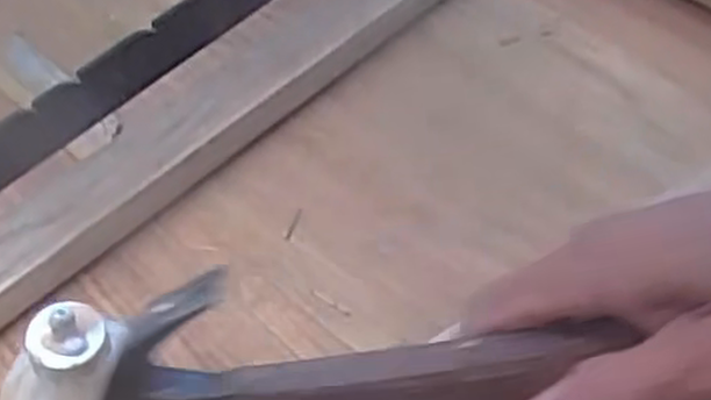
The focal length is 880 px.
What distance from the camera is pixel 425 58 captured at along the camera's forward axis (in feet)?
2.160

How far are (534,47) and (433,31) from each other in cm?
7.9

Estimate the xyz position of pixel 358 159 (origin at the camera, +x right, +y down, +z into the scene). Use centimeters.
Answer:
(0.3, -2.7, 61.0)

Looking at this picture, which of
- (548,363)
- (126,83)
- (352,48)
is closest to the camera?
(548,363)

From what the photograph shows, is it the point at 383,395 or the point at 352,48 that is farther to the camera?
the point at 352,48

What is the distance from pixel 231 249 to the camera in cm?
56.6

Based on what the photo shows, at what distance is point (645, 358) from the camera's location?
271 mm

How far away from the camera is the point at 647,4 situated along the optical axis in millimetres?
697

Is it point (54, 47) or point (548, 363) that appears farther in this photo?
point (54, 47)

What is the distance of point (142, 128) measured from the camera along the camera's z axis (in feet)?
1.965

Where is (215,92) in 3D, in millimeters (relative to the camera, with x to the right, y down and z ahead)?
(-96, -74, 611)

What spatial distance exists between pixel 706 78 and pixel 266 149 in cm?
32.7

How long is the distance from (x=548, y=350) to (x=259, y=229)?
12.36 inches

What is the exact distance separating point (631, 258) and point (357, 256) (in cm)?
30.4

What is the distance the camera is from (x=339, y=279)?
0.554 meters

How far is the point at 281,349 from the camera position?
0.536 meters

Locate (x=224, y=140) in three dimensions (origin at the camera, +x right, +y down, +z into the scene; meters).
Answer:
(-0.087, -0.040, 0.590)

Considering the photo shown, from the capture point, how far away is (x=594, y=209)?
57.8 centimetres

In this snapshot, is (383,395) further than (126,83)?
No

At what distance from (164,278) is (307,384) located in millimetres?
294

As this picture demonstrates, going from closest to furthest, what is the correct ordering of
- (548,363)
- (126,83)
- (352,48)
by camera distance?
(548,363)
(126,83)
(352,48)

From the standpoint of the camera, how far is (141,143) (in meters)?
0.589

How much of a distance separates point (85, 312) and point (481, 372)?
171 mm
